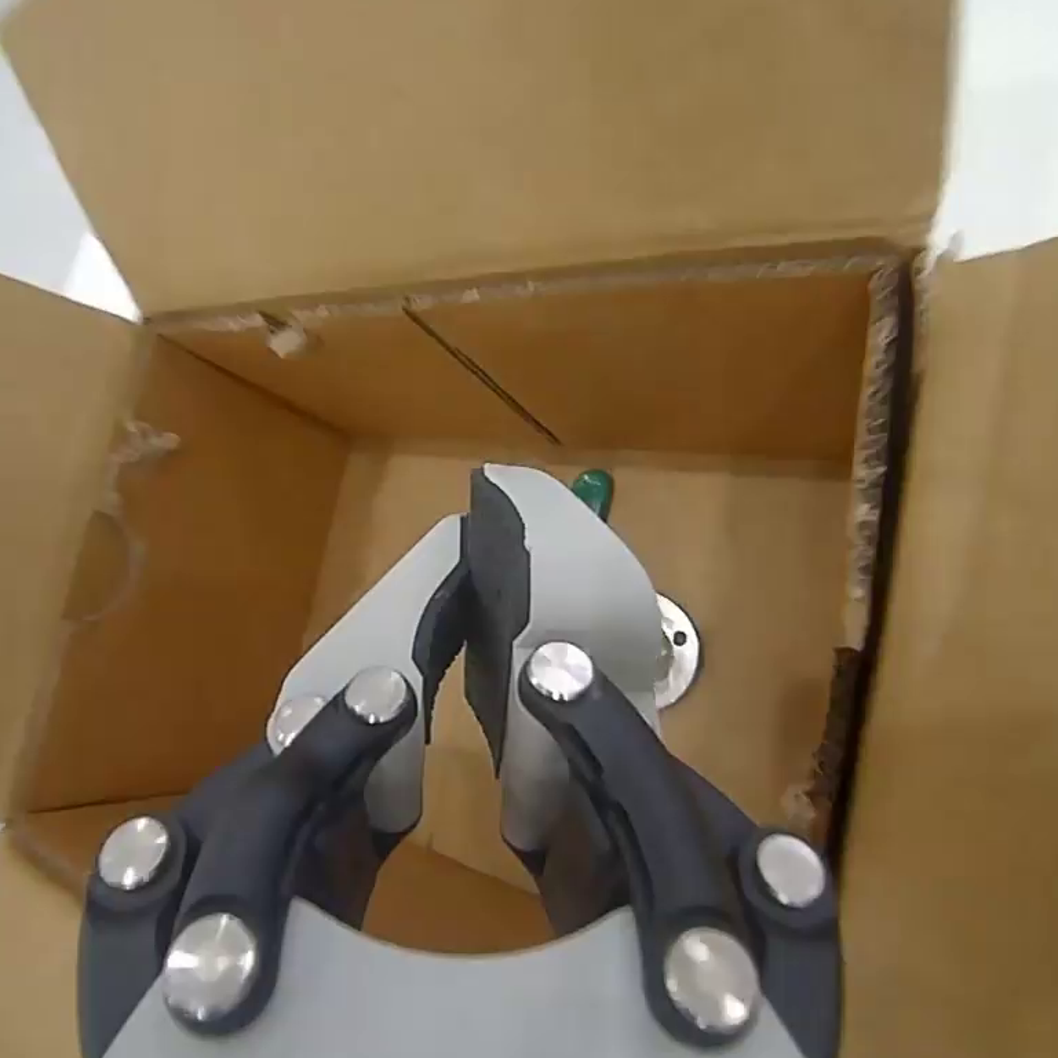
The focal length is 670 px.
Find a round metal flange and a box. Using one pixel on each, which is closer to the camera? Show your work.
Round metal flange: pixel (682, 653), depth: about 29.3 cm
Box: pixel (510, 138), depth: about 18.4 cm
Comparison: 18.4 < 29.3
Answer: box
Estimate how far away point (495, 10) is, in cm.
16.5
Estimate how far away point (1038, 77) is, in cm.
27.5
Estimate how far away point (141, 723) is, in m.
0.334
